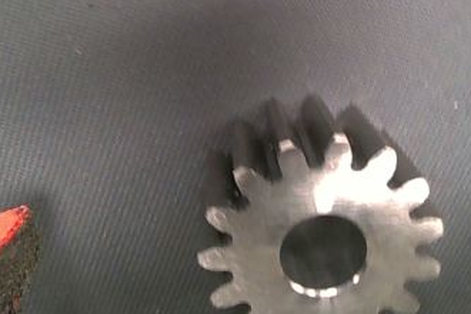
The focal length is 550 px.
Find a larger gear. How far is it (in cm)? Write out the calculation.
Location: (323, 170)
Endpoints: (237, 203), (438, 271)
Span in the image = sqrt((438 - 237)^2 + (271 - 203)^2) = 212 px
Actual span ≈ 3.3 cm
Distance from the camera = focal length * actual span / span in the image = 550 * 3.3 / 212 = 8.6 cm
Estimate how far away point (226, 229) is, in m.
0.081
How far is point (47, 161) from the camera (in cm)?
10.0
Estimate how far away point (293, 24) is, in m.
0.097
